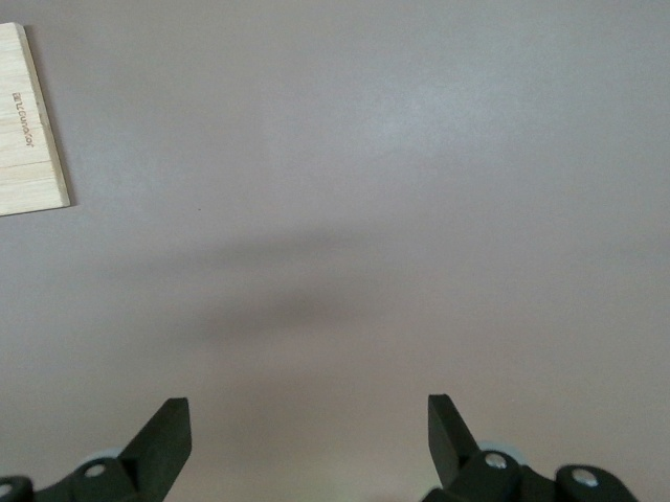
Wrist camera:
1. I'd like to know which is nearer the camera: point column 378, row 162 or point column 255, row 471.
A: point column 255, row 471
B: point column 378, row 162
B
